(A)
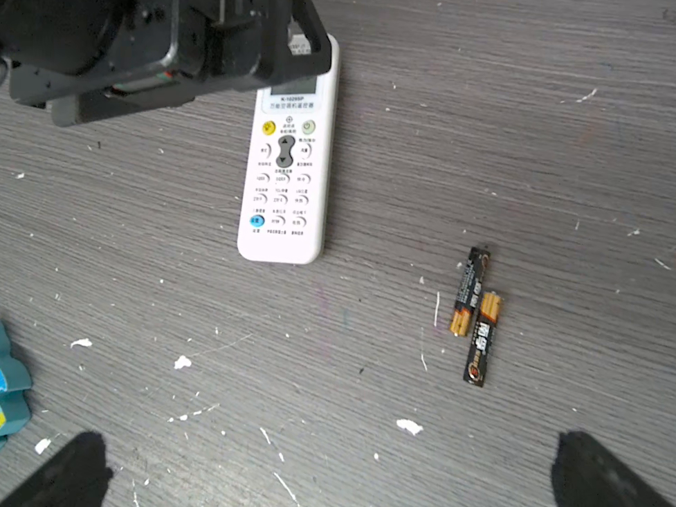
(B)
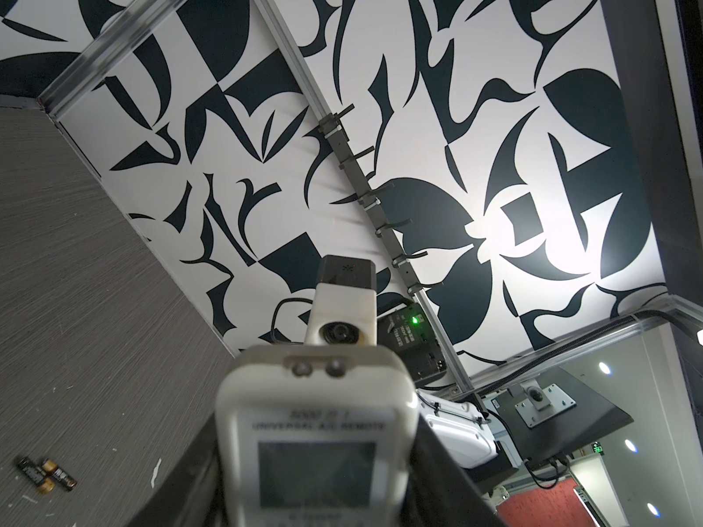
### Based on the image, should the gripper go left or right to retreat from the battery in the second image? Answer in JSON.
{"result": "right"}

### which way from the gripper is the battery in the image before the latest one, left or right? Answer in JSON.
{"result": "right"}

